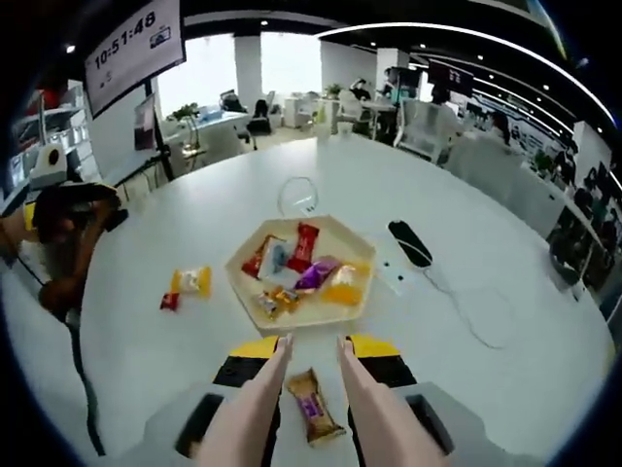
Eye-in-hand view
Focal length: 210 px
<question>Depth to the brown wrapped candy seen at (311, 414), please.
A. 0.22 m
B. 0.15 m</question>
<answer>B. 0.15 m</answer>
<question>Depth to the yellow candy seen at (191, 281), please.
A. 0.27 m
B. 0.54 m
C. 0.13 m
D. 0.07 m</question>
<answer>A. 0.27 m</answer>
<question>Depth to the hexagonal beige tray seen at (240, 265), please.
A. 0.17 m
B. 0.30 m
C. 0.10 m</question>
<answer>B. 0.30 m</answer>
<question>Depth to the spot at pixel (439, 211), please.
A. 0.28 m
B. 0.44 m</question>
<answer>B. 0.44 m</answer>
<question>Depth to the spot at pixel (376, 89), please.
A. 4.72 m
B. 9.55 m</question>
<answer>A. 4.72 m</answer>
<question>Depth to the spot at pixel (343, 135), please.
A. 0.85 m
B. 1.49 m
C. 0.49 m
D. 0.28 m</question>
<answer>A. 0.85 m</answer>
